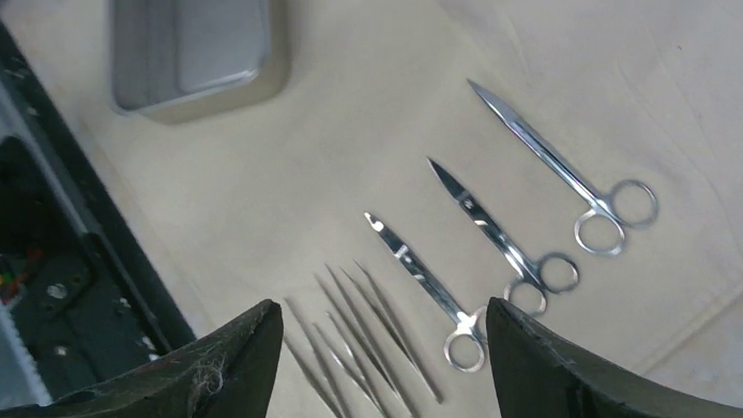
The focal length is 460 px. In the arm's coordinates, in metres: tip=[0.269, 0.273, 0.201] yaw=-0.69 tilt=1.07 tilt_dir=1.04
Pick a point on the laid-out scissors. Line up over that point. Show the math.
Laid-out scissors: pixel (467, 321)
Spot straight below the gripper: (459, 319)
Gap right in the picture ~ 0.006 m
Gap up in the picture ~ -0.001 m
Picture right, in the arm's axes = (cos(yaw), sin(yaw)) = (cos(-0.69), sin(-0.69)) = (0.771, -0.637)
Picture up, in the arm's axes = (-sin(yaw), cos(yaw)) = (0.637, 0.771)
Move = gap right * picture right + gap up * picture up = 0.006 * (0.771, -0.637) + (-0.001) * (0.637, 0.771) = (0.004, -0.005) m
New position = tip + move = (0.269, 0.273) + (0.004, -0.005) = (0.273, 0.268) m
Length of the move = sqrt(0.004**2 + (-0.005)**2) = 0.006 m
Lined up to begin with (within 0.02 m)? 0.006 < 0.02, so yes
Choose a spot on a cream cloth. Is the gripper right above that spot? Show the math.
Cream cloth: pixel (678, 83)
Spot straight below the gripper: (459, 319)
Gap right in the picture ~ 0.148 m
Gap up in the picture ~ 0.152 m
Picture right, in the arm's axes = (cos(yaw), sin(yaw)) = (cos(-0.69), sin(-0.69)) = (0.771, -0.637)
Picture up, in the arm's axes = (-sin(yaw), cos(yaw)) = (0.637, 0.771)
Move = gap right * picture right + gap up * picture up = 0.148 * (0.771, -0.637) + 0.152 * (0.637, 0.771) = (0.211, 0.023) m
New position = tip + move = (0.269, 0.273) + (0.211, 0.023) = (0.480, 0.296) m
Length of the move = sqrt(0.211**2 + 0.023**2) = 0.212 m
Lined up (within 0.02 m)? 0.212 >= 0.02, so no
